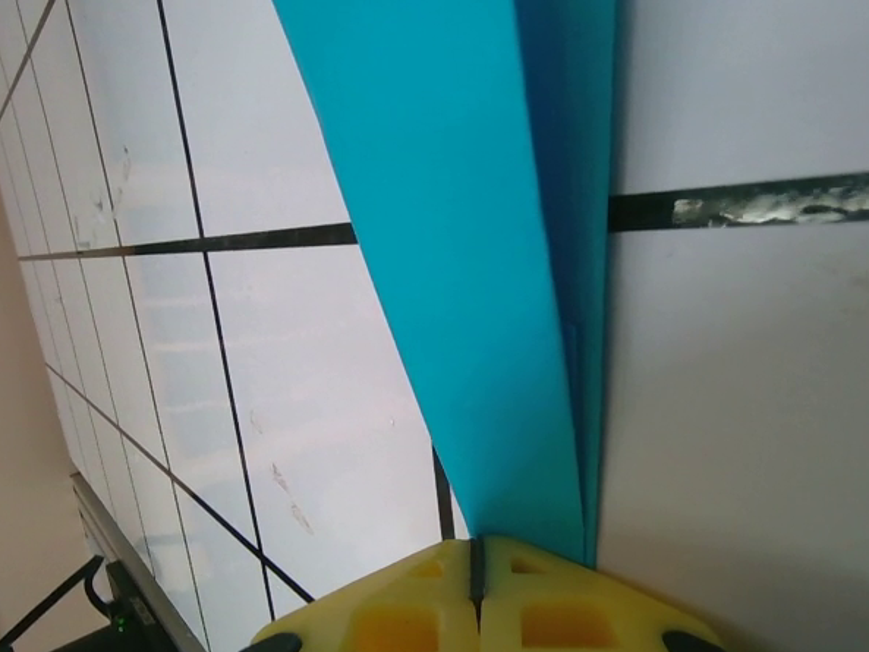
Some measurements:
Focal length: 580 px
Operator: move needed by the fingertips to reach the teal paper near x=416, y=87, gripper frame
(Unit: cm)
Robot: Left: 0.8 centimetres, up: 7.1 centimetres, forward: 0.5 centimetres.
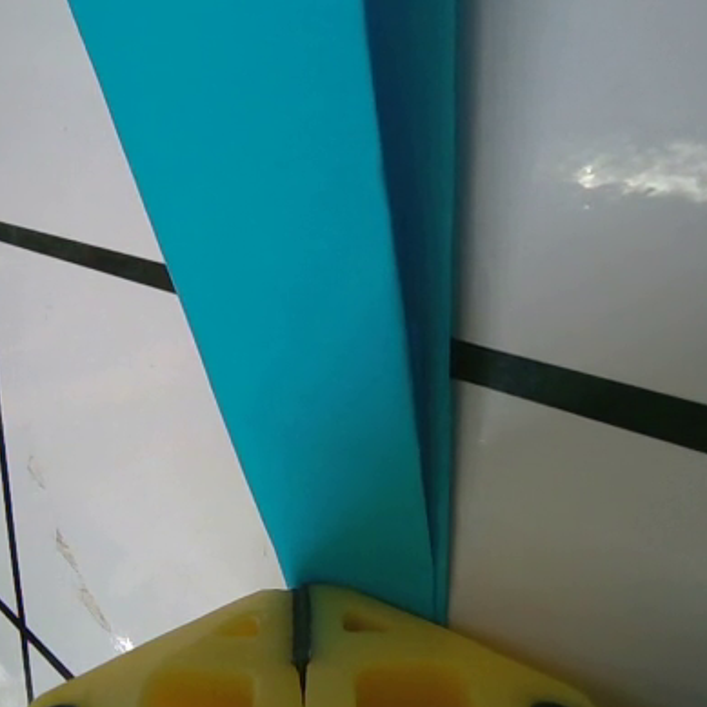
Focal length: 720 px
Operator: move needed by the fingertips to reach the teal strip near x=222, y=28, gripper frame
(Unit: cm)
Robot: Left: 0.8 centimetres, up: 7.1 centimetres, forward: 0.6 centimetres.
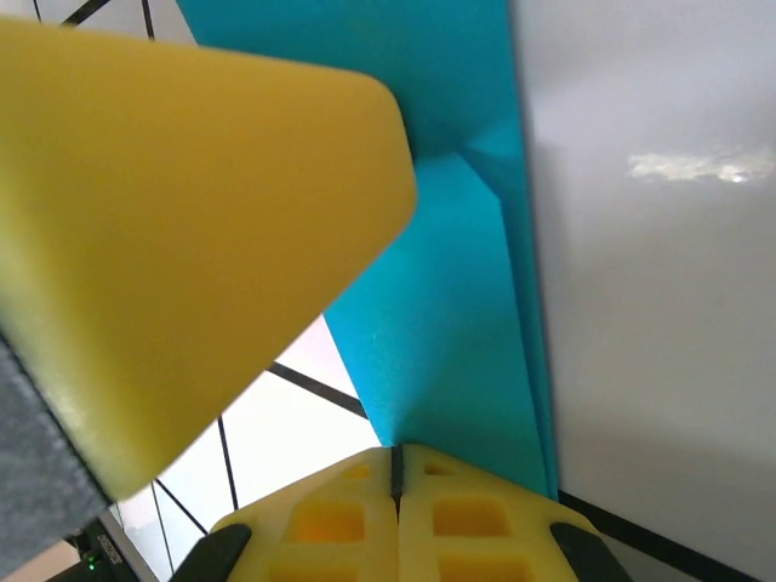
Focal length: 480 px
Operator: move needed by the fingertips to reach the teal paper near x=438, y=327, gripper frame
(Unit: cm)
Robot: Right: 0.6 centimetres, up: 3.4 centimetres, back: 0.3 centimetres.
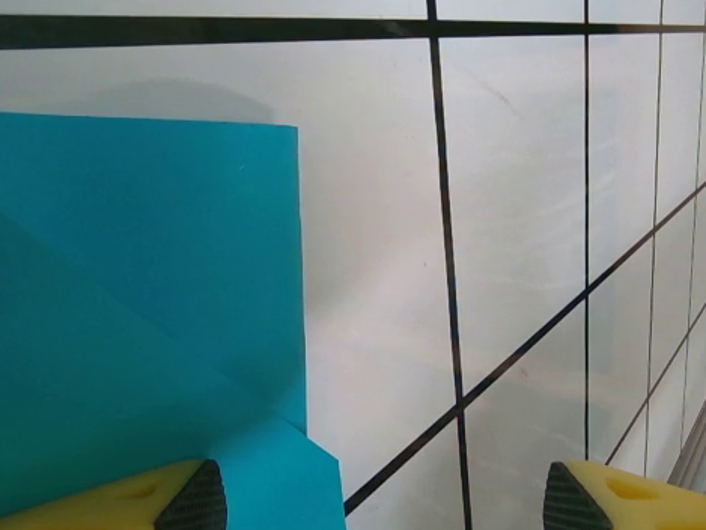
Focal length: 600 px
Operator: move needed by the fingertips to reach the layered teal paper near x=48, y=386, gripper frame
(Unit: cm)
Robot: Left: 4.3 centimetres, up: 2.6 centimetres, back: 0.8 centimetres.
